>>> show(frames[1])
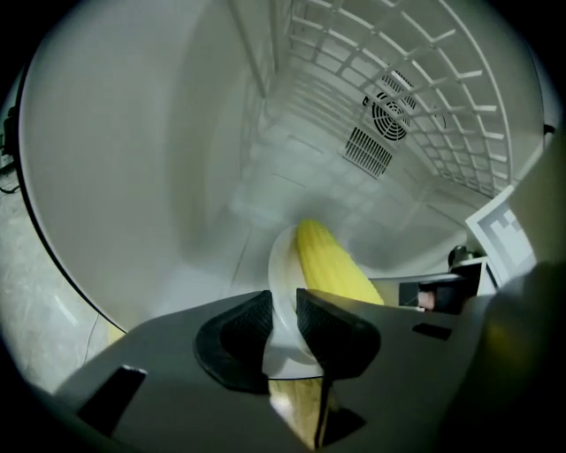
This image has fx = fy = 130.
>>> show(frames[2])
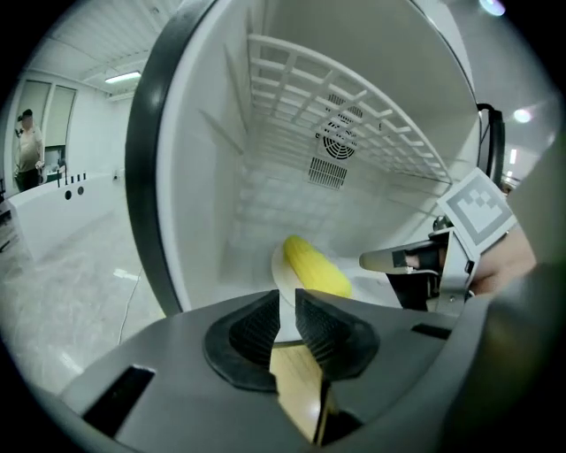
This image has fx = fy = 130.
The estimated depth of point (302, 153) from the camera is 23.3 cm.
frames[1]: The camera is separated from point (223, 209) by 17.6 cm.
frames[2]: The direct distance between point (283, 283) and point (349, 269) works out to 17.7 cm.
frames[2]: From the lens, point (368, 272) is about 28.5 cm away.
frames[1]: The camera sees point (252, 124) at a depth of 14.4 cm.
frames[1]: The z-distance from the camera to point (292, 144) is 17.3 cm.
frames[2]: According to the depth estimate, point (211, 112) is 6.3 cm from the camera.
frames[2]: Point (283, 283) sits 20.5 cm from the camera.
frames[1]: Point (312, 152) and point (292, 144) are 3.2 cm apart.
